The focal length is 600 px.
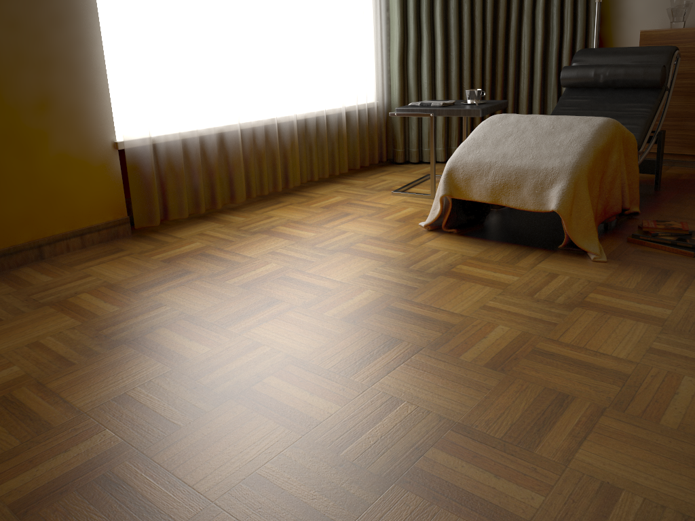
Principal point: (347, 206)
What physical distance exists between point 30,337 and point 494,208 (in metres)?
2.23

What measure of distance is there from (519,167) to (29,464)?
6.60ft

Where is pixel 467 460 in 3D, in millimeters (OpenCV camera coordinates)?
(256, 544, 1282)

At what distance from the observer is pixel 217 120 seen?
10.8ft

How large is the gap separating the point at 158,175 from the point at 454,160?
1496 mm

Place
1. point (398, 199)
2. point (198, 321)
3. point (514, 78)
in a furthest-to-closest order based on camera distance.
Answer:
point (514, 78), point (398, 199), point (198, 321)

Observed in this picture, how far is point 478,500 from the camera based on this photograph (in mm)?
1168

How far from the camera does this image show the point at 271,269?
2463 mm

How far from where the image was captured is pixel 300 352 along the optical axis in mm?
1776

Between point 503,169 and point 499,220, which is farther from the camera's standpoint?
point 499,220

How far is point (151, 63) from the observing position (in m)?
2.93

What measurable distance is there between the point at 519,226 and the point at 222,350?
1643mm

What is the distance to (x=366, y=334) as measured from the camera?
1.87 m

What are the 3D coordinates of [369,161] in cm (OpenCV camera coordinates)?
(16, -33, 439)

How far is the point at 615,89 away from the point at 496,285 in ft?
6.37

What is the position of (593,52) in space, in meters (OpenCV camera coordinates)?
(1.52, -0.95, 3.69)

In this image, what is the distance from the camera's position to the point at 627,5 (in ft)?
14.5

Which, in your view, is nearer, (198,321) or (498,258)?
(198,321)

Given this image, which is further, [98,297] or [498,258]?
[498,258]

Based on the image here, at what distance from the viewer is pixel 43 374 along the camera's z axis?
1.72 metres

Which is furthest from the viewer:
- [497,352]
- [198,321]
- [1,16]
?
[1,16]

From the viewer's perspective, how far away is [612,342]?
175cm

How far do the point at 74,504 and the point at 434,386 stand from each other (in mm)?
864
